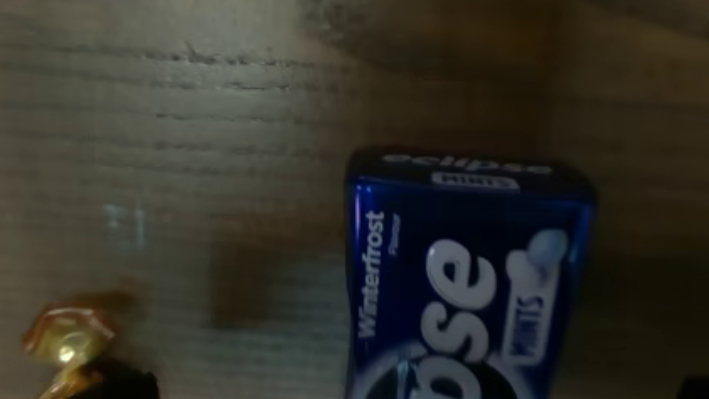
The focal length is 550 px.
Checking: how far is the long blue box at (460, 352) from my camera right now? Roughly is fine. Depth: 0.08 meters.
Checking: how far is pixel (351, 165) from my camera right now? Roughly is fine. Depth: 0.10 meters.
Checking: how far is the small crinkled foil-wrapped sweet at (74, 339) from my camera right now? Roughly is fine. Depth: 0.12 meters.
